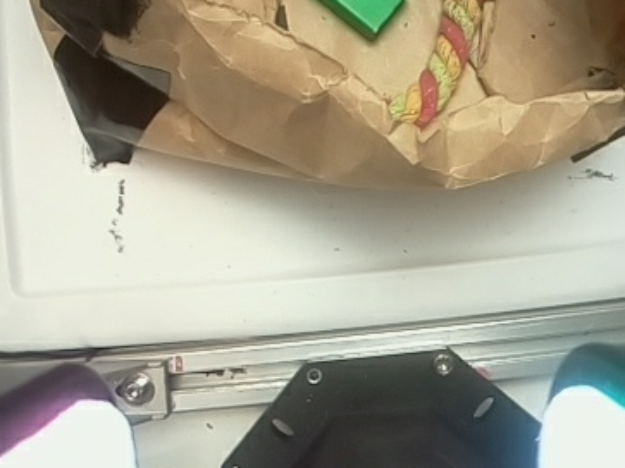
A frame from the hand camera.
- What's the distance to the point at (489, 255) from the camera position (mm)?
- 272 millimeters
- How far off is the point at (119, 217) from the point at (439, 16) (mm)?
- 187 millimeters
- What depth would a depth sensor at the camera report for the point at (119, 217) (mm)?
- 279 millimeters
- How much distance separates the camera from the point at (322, 257) (mm)?
- 275 millimeters
